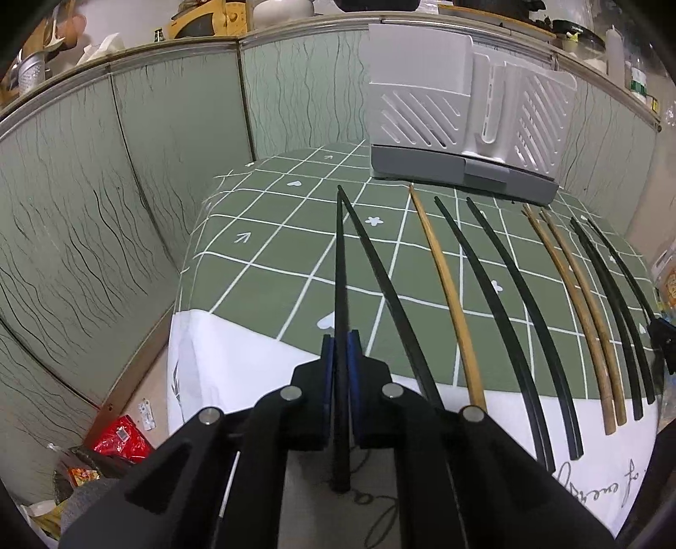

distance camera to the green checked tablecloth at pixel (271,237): 0.20 metres
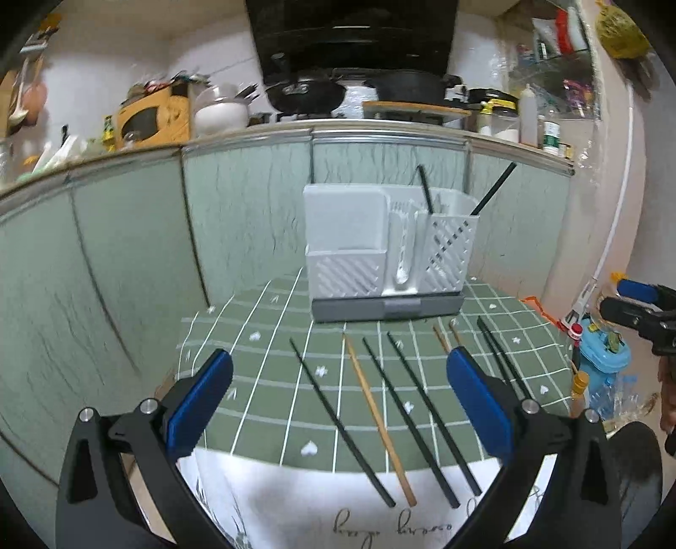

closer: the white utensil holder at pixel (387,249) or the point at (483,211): the white utensil holder at pixel (387,249)
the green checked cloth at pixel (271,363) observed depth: 0.30 metres
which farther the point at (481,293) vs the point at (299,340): the point at (481,293)
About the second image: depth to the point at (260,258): 0.84 metres
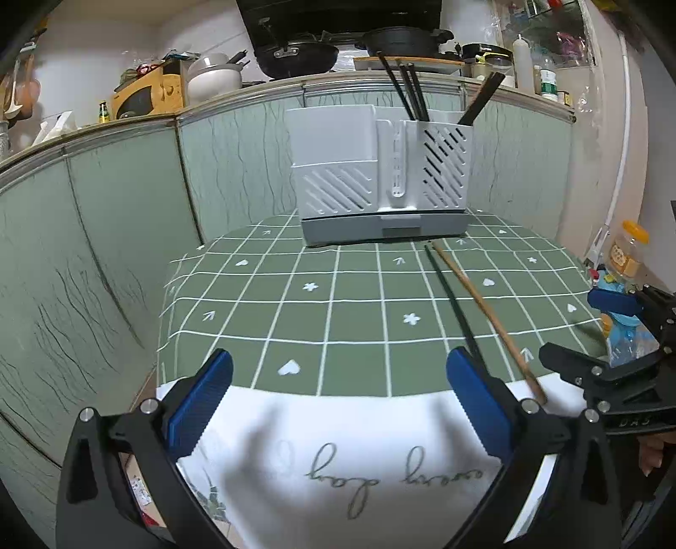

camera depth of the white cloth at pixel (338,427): 0.14 metres
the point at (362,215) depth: 0.32 metres
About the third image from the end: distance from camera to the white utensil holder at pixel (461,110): 0.20 metres
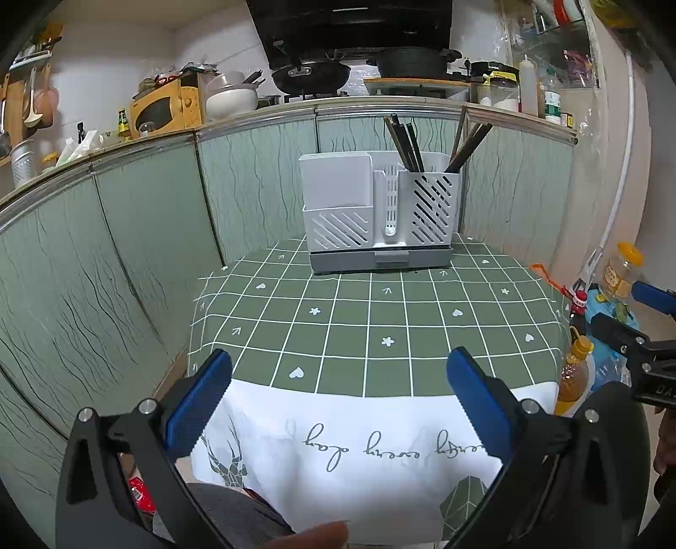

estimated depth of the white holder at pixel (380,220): 0.39 metres
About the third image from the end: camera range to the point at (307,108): 0.81 metres
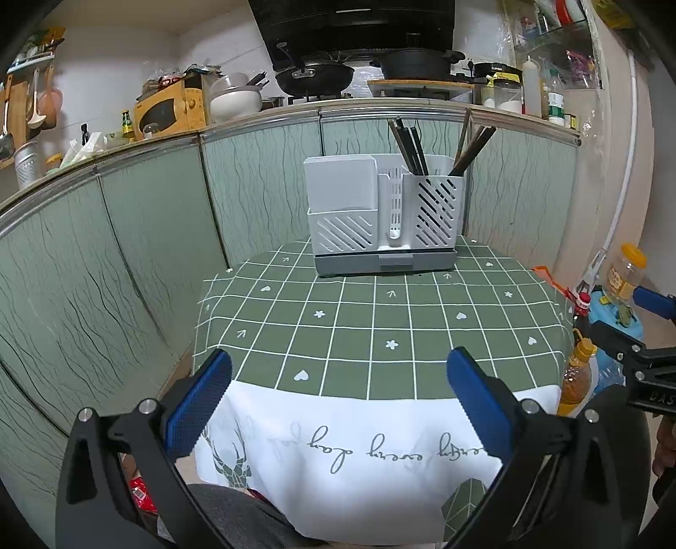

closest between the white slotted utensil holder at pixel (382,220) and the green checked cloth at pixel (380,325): the green checked cloth
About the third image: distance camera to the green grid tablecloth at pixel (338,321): 0.22 metres
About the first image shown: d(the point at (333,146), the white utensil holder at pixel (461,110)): 0.22 metres
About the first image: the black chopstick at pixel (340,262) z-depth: 0.18 metres
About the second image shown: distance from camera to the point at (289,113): 0.84 metres
